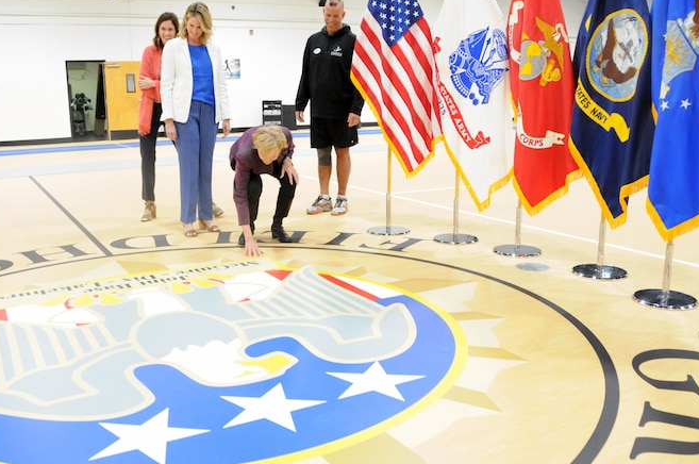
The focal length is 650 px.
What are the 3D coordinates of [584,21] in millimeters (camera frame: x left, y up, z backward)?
(-1295, 1157, -3629)

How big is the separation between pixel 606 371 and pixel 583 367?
86 millimetres

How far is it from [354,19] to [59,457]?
54.0 feet

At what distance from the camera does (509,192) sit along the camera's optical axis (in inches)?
278

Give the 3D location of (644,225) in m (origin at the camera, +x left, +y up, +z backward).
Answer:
(-2.39, 0.06, -5.32)

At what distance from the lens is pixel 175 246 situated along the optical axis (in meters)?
4.54

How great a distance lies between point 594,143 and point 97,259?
311 centimetres

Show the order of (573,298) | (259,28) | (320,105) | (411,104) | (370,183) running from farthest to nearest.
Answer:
(259,28) > (370,183) > (320,105) > (411,104) > (573,298)

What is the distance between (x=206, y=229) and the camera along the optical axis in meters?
5.04

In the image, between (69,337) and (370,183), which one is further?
(370,183)

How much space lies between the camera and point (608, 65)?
3504 millimetres

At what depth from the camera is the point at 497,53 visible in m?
4.18

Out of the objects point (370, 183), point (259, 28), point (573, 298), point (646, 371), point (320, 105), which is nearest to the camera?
point (646, 371)

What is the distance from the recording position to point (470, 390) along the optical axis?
236cm

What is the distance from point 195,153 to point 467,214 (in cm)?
242

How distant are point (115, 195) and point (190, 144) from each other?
248cm

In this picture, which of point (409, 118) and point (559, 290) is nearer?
point (559, 290)

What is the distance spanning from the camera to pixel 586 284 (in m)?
3.67

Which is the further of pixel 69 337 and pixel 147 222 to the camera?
pixel 147 222

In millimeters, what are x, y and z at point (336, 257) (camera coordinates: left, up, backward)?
(83, -162, -4204)

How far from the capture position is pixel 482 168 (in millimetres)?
4367

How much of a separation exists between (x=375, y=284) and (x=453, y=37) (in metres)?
1.84

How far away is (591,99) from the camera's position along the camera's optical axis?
3.61 meters
